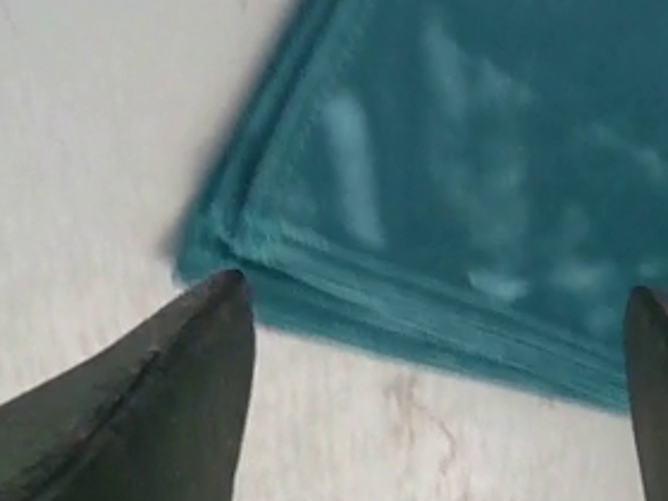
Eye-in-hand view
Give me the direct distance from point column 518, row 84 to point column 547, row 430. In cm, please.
It's about 11.7 centimetres.
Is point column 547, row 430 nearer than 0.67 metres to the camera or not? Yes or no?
yes
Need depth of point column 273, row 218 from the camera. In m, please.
That's 0.223 metres.
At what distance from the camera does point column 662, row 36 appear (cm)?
I'd estimate 26.2 centimetres.
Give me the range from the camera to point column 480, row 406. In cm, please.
Somewhere near 28.9 centimetres.
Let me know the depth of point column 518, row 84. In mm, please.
244 millimetres, roughly.
